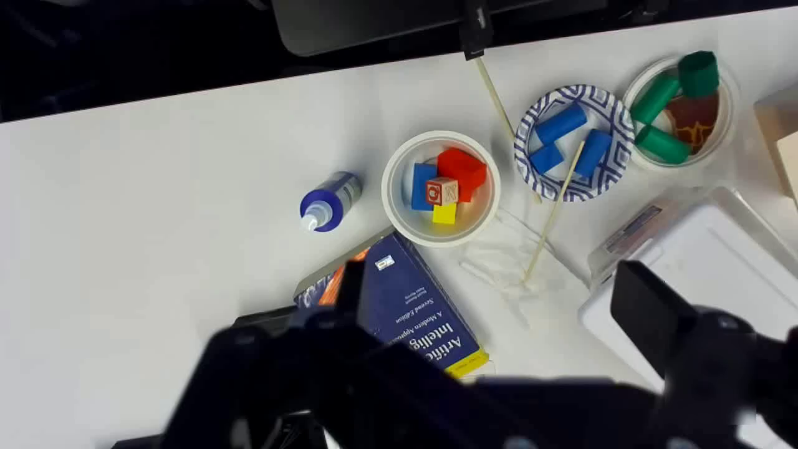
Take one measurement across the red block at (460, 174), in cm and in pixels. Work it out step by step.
Actual span ≈ 6.5 cm
Edge pixels: (438, 158), (477, 187)
Apparent span = sqrt((477 - 438)^2 + (187 - 158)^2) = 49 px
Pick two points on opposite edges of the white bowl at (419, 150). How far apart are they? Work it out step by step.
Actual span ≈ 15.5 cm
Edge pixels: (398, 230), (482, 147)
Apparent span = sqrt((482 - 398)^2 + (230 - 147)^2) = 118 px
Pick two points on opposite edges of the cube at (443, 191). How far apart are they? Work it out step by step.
Actual span ≈ 4.2 cm
Edge pixels: (426, 191), (457, 191)
Apparent span = 457 - 426 = 31 px
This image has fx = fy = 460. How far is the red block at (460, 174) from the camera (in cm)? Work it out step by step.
Distance from the camera = focal length * actual span / apparent span = 460 * 6.5 / 49 = 61.0 cm
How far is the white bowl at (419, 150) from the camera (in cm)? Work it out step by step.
Distance from the camera = focal length * actual span / apparent span = 460 * 15.5 / 118 = 60.4 cm
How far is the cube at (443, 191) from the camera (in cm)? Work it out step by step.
Distance from the camera = focal length * actual span / apparent span = 460 * 4.2 / 31 = 62.3 cm
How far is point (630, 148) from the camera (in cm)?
58.4
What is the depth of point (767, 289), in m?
0.528
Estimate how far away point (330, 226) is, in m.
0.528
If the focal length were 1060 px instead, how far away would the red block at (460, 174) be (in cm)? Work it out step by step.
Distance from the camera = focal length * actual span / apparent span = 1060 * 6.5 / 49 = 140.6 cm
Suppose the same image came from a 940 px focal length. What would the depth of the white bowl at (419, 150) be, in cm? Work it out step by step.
Distance from the camera = focal length * actual span / apparent span = 940 * 15.5 / 118 = 123.5 cm
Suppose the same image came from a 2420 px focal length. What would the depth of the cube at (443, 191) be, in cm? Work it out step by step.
Distance from the camera = focal length * actual span / apparent span = 2420 * 4.2 / 31 = 327.9 cm
